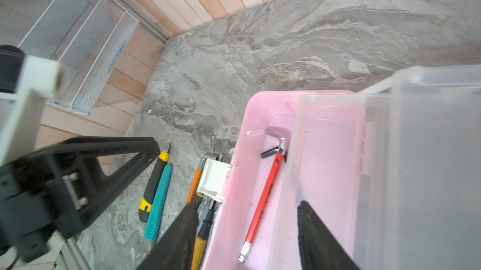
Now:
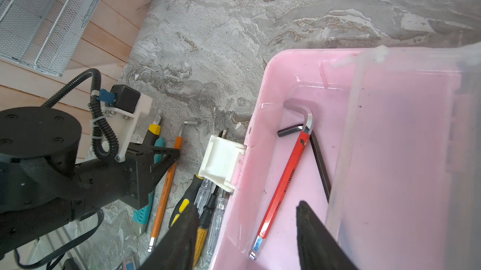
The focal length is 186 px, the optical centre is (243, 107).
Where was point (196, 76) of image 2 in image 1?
[198, 110]
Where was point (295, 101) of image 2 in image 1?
[273, 128]
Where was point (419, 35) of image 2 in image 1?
[361, 75]
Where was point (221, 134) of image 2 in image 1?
[217, 158]
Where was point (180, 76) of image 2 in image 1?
[186, 110]
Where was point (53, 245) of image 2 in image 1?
[69, 269]
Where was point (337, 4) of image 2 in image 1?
[304, 52]
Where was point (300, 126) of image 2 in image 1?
[277, 148]
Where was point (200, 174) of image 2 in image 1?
[198, 190]
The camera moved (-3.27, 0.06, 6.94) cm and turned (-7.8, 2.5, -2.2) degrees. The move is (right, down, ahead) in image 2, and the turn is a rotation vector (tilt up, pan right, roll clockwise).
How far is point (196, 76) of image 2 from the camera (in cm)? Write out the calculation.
In image 1: (198, 110)
Lens distortion: small
With the camera's turn undone = (198, 110) rotated by (7.8, -2.5, 2.2) degrees = (189, 83)
Shift in x = 189 - 196 = -7 px, too small to triangulate
Depth by eye ≈ 39.0 cm
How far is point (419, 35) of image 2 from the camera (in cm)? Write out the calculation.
In image 1: (361, 75)
Lens distortion: small
With the camera's turn undone = (361, 75) rotated by (7.8, -2.5, 2.2) degrees = (355, 54)
Shift in x = 355 - 419 = -64 px
Pixels from centre = 355 - 243 = 112 px
Depth = (focal length × move right - pixels from centre × move ahead) / shift = (186 × (-3.27) - 112 × 6.94) / (-64) = (-608.22 - 777.28) / (-64) = -1385.5 / (-64) = 21.6 cm
